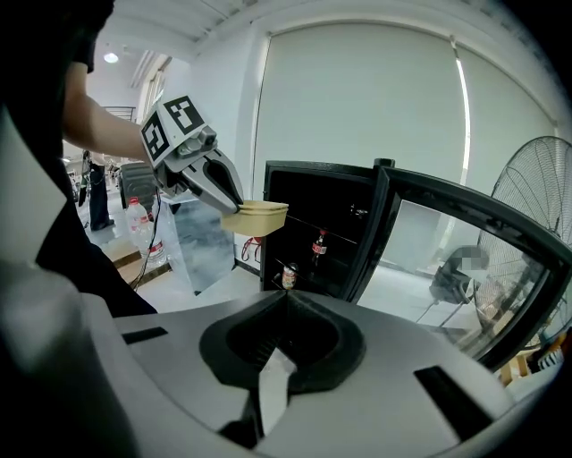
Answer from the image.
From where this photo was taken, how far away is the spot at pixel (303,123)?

Approximately 38.5 in.

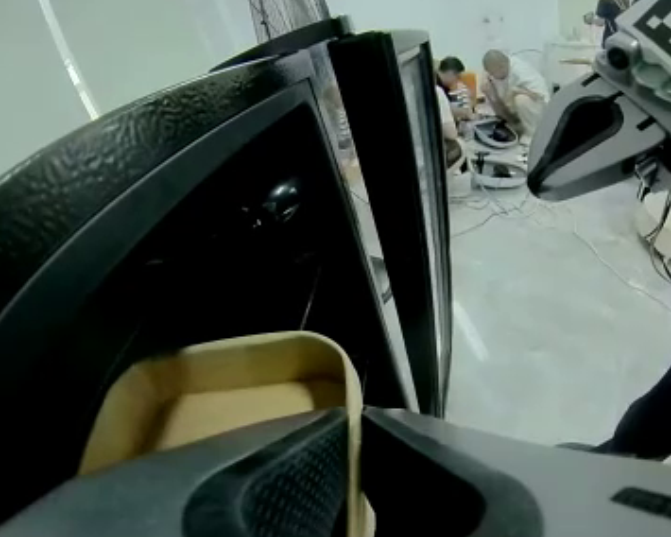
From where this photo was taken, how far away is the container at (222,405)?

Approximately 6.3 in.

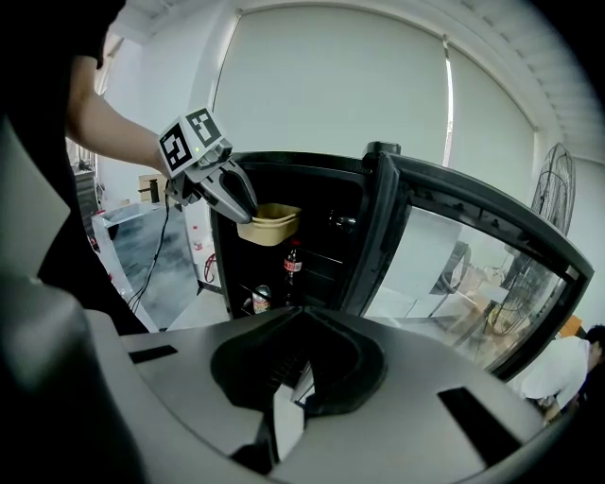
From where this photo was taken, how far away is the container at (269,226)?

Approximately 10.4 in.

